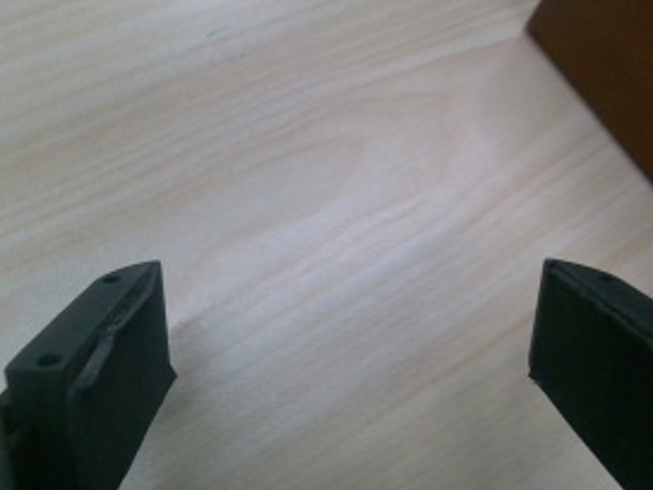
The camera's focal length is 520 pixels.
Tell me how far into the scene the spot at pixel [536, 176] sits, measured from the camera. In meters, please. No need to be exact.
0.15

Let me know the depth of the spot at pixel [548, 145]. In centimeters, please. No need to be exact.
15

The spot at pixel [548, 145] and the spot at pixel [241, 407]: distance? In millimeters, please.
110

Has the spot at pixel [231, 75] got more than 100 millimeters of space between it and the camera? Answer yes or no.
Yes.

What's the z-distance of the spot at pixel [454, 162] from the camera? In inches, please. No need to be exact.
6

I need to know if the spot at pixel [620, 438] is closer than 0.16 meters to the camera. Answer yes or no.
Yes.

